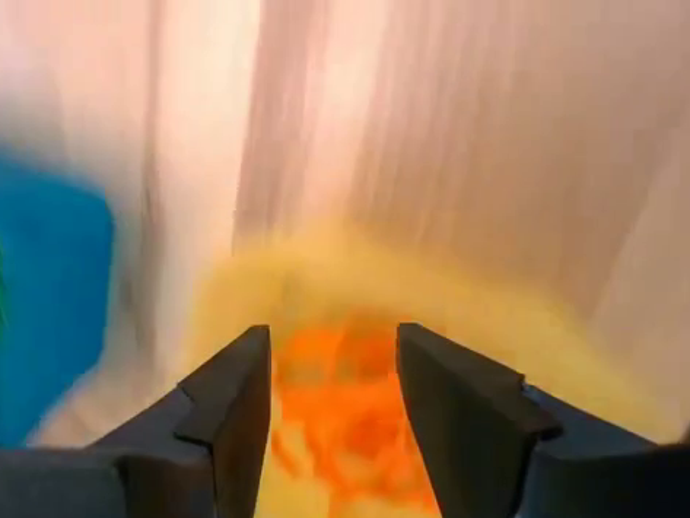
Q: Give the straight-line distance between the yellow basket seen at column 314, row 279 and the tool tip.
A: 3.7 in.
